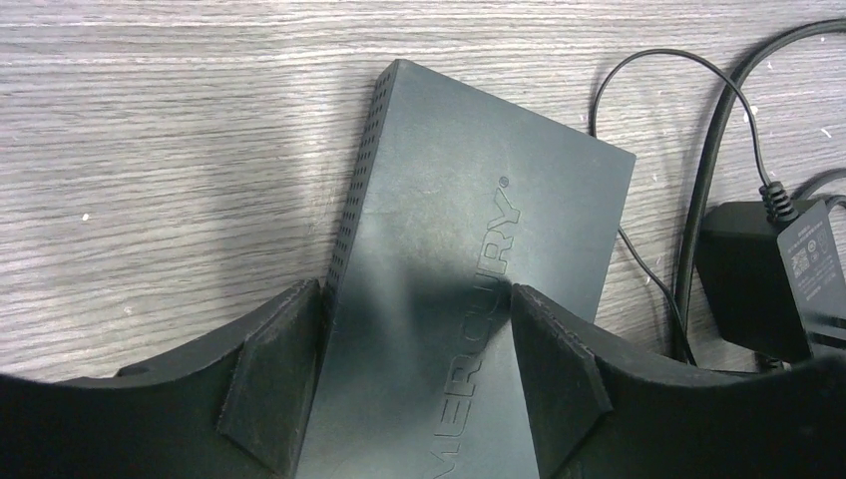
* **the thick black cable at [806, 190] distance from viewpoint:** 23.8 centimeters
